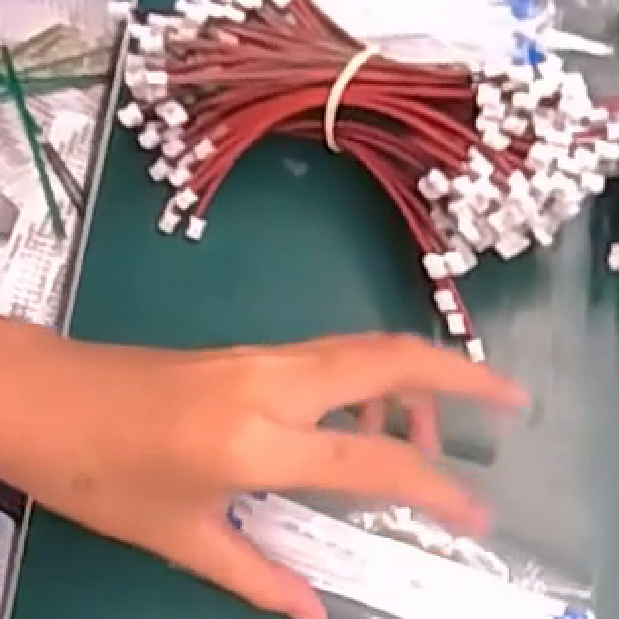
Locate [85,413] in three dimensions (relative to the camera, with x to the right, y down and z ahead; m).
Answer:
(-0.064, 0.030, 0.316)

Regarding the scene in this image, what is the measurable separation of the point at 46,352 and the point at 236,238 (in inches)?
4.56

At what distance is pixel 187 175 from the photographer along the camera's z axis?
410 millimetres

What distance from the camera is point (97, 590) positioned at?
351mm

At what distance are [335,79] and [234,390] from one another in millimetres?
131

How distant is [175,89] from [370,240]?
0.10m

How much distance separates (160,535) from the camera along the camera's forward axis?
0.33m

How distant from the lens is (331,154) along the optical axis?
0.42m

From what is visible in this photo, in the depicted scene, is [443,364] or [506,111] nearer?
[443,364]

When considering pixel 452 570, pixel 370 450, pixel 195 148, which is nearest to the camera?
pixel 370 450

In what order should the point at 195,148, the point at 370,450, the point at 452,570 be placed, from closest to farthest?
the point at 370,450, the point at 452,570, the point at 195,148

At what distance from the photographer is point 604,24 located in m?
0.43

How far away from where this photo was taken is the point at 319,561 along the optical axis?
362 mm

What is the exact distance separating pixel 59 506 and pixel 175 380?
0.171 ft

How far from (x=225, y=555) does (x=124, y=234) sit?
14.5 centimetres

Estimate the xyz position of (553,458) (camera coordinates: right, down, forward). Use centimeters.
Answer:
(8.5, 5.2, 38.3)

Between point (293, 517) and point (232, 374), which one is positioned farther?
point (293, 517)

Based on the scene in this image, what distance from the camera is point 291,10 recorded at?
1.305 feet

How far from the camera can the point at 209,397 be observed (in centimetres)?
31.4

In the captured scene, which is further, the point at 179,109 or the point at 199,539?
the point at 179,109

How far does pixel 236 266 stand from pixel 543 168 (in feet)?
0.43

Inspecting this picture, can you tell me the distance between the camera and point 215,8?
1.281 feet

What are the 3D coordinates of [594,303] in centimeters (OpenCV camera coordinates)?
(10.8, -0.2, 41.4)
